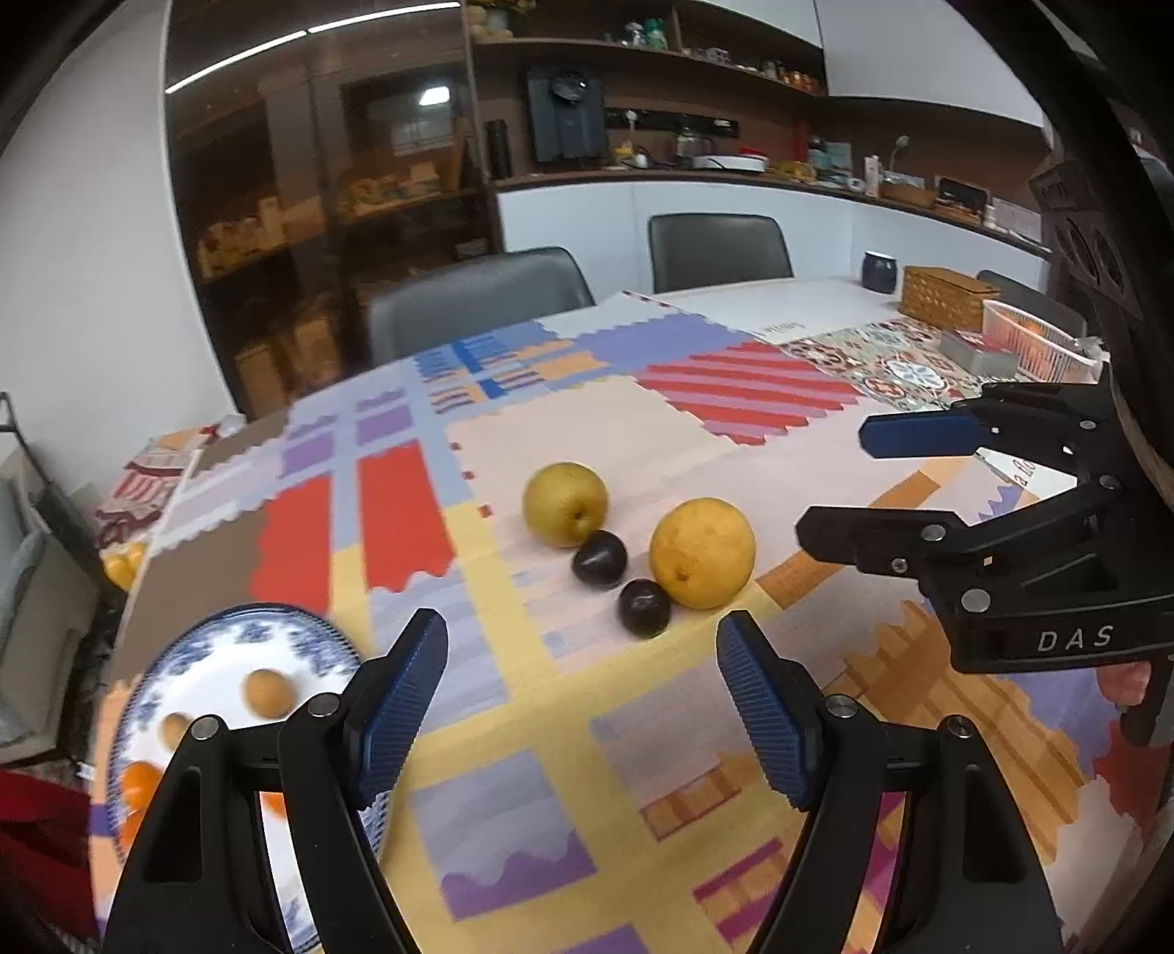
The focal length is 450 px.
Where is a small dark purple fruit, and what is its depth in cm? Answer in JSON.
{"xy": [646, 607], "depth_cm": 19.6}
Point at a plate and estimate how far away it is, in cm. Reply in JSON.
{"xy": [287, 634], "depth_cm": 20.7}
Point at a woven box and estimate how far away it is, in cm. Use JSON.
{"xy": [935, 296], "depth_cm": 54.0}
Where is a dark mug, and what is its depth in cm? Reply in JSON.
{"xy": [878, 276], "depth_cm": 72.3}
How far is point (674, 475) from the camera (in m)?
0.302
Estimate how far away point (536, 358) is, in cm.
50.6
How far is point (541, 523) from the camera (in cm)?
23.8
